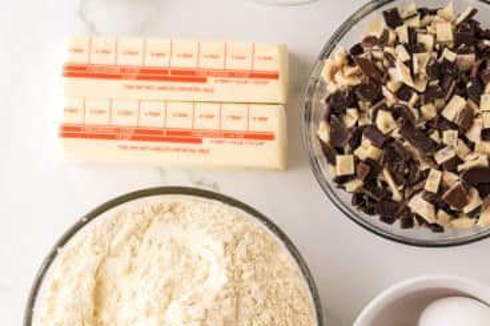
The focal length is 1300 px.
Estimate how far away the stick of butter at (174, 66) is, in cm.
68.9
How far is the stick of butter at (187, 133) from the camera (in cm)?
68.8
